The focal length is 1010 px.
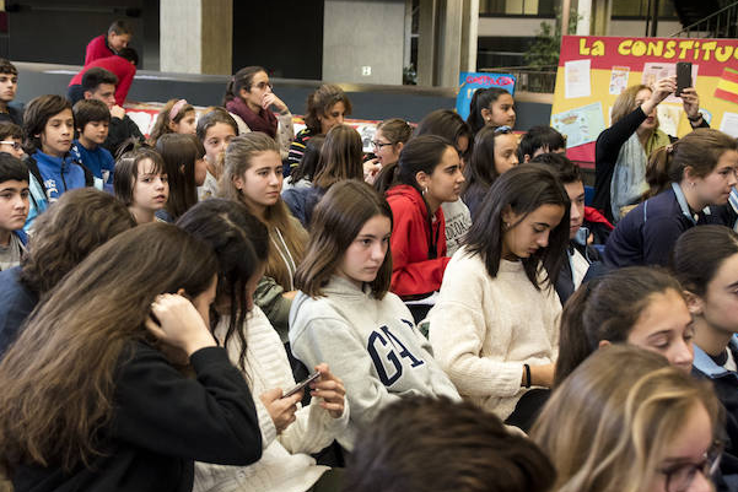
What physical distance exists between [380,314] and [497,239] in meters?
0.50

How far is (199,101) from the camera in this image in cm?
991

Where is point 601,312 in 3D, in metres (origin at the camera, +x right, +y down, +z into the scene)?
(0.53, 0.15, 2.31)

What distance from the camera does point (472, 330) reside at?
10.2 feet

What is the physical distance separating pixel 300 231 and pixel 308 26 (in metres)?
13.5

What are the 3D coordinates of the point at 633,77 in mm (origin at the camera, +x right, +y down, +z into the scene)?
(2090, -1335, 8098)

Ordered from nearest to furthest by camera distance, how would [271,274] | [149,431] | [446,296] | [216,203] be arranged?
[149,431] < [216,203] < [446,296] < [271,274]

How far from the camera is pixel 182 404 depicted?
176 cm

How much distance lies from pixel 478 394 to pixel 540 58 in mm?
10978

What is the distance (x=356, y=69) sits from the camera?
1809 centimetres

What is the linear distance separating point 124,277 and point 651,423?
0.97m

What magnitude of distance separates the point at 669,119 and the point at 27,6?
1268cm

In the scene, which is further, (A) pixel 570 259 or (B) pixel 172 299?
(A) pixel 570 259

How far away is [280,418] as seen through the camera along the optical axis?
2308mm

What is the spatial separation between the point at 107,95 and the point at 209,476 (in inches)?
207

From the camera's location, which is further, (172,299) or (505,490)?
(172,299)

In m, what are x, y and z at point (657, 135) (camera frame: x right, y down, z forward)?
(1.70, -0.65, 6.03)

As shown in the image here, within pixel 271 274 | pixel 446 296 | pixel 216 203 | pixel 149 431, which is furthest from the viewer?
pixel 271 274

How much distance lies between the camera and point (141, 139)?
269 inches

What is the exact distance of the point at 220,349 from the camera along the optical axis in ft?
6.42

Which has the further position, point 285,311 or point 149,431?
point 285,311

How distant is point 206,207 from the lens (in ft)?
7.97

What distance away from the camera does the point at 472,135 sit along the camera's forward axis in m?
5.93
